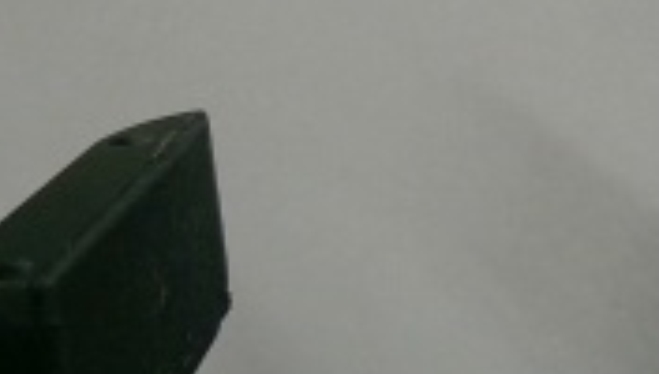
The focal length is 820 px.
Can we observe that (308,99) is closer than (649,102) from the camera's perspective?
No

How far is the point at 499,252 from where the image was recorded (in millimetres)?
146

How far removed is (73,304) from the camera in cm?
7.4

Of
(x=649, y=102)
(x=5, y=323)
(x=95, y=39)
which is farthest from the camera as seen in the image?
(x=95, y=39)

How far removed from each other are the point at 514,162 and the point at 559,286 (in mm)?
26

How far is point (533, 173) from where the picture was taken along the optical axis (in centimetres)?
14.9

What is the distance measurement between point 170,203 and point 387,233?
72 millimetres

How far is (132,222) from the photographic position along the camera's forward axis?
0.08m

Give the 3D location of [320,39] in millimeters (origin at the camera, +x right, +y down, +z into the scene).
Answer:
(-1, -33, 184)

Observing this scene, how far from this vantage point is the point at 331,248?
6.33 inches

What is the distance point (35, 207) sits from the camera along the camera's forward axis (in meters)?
0.09

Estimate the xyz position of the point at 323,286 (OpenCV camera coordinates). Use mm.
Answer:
(0, 19, 158)

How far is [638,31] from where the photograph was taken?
0.15 m

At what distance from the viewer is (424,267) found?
151mm

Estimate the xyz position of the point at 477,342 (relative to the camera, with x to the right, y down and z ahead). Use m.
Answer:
(0.026, 0.027, 0.141)

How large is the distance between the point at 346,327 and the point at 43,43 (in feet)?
0.39

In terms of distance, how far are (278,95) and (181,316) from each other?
95 millimetres

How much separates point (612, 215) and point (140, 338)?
0.289 feet

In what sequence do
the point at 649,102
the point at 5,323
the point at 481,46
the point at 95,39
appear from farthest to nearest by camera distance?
the point at 95,39, the point at 481,46, the point at 649,102, the point at 5,323

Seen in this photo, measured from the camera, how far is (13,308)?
7.1 cm

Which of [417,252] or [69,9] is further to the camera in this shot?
[69,9]
